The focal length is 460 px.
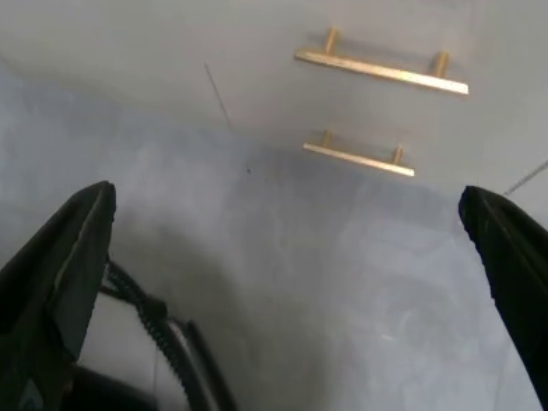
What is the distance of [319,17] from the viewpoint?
37.2 cm

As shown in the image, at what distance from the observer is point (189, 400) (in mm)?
759

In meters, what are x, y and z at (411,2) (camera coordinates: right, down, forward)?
(0.096, -0.143, 0.326)

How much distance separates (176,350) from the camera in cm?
78.0

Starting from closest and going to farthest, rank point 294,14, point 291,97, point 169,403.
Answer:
point 294,14 → point 291,97 → point 169,403

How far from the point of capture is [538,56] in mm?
335

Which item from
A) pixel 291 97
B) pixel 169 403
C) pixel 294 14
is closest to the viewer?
pixel 294 14

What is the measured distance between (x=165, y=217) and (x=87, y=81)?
0.932 ft

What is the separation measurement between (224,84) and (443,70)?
25.3 cm

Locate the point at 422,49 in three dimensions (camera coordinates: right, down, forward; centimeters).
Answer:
(11.8, -12.4, 36.8)

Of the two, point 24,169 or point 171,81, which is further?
point 24,169

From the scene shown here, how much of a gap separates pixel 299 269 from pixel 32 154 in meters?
0.590

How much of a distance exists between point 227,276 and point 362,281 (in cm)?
23.5

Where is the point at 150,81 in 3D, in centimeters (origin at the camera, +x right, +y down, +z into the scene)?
(-16.4, -16.2, 59.6)

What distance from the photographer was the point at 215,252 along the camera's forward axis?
822 millimetres

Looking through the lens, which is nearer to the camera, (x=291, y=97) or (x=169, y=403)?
(x=291, y=97)

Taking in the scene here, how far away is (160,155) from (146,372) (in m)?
0.400

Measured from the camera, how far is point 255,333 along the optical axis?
2.556ft

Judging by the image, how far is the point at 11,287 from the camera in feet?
0.303

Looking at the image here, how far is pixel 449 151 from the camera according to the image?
50.4cm

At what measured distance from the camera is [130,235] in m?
0.846

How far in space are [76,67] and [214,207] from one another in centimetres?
33.5
